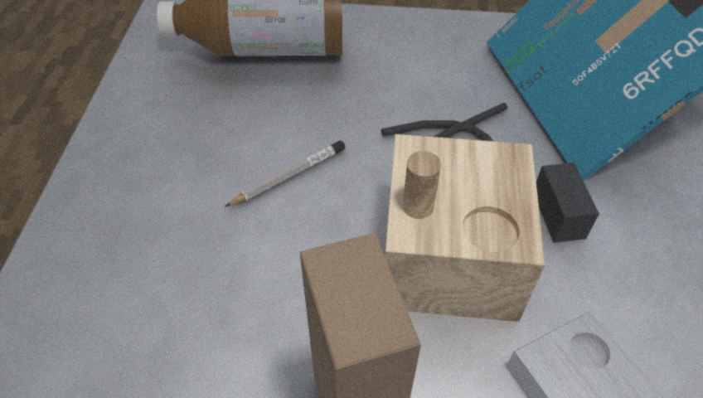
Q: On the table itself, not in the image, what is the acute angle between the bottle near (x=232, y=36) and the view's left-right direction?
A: 1°
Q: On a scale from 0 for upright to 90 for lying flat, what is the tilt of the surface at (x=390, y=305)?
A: 90°
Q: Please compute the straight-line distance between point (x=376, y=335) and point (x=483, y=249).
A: 5.3 inches
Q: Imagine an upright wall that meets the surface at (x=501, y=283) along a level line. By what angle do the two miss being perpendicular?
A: 90°
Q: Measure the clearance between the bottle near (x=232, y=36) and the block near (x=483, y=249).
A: 6.0 inches
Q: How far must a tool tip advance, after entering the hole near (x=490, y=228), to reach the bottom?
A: 0.2 inches
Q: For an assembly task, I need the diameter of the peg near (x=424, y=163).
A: 0.7 inches
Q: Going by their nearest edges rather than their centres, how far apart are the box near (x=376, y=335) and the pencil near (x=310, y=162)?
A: 5.7 inches
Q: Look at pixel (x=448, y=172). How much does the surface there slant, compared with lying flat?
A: 0°
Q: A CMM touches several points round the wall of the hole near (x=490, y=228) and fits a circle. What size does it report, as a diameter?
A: 1.3 inches
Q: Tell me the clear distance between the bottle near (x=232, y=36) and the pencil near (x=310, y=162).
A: 3.8 inches
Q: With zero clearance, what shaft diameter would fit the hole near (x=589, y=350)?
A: 0.9 inches
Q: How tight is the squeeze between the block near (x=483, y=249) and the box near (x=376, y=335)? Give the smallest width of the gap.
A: 1.4 inches
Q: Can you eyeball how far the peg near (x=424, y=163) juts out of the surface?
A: 1.5 inches
